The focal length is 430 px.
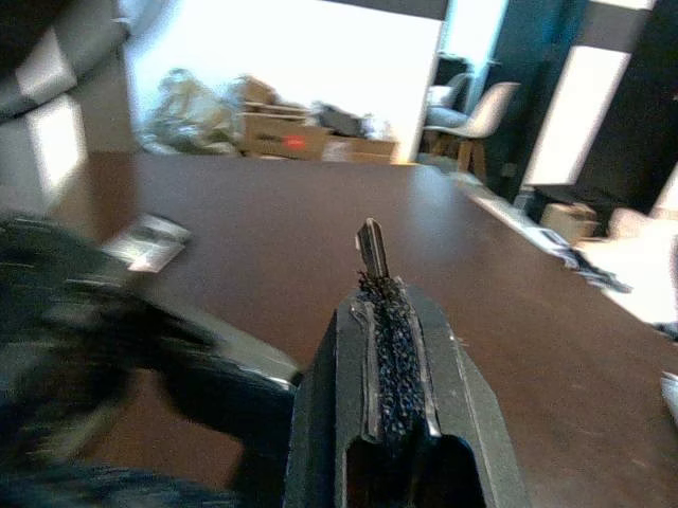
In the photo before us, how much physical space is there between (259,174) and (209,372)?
743 mm

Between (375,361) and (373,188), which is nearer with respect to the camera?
(375,361)

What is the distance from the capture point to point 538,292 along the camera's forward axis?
0.502m

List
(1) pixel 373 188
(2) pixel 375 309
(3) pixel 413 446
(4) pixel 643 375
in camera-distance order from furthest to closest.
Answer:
(1) pixel 373 188
(4) pixel 643 375
(2) pixel 375 309
(3) pixel 413 446

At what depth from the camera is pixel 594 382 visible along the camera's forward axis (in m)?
0.366

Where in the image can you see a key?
[372,245]

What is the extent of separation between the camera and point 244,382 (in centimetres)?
10.2

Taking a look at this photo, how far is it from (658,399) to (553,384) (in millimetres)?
89

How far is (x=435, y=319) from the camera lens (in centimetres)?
8.4

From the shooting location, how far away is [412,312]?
8.6 centimetres

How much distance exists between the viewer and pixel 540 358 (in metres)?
0.389

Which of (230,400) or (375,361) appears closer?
(375,361)

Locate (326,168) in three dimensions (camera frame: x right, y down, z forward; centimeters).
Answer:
(-2.3, -16.1, 86.6)

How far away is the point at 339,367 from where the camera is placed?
2.89 inches

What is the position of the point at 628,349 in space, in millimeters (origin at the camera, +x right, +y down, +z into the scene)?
(289, 101, 417)

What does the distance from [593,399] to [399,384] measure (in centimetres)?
35.7

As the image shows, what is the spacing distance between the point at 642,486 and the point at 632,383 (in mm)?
116

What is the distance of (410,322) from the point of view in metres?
0.083
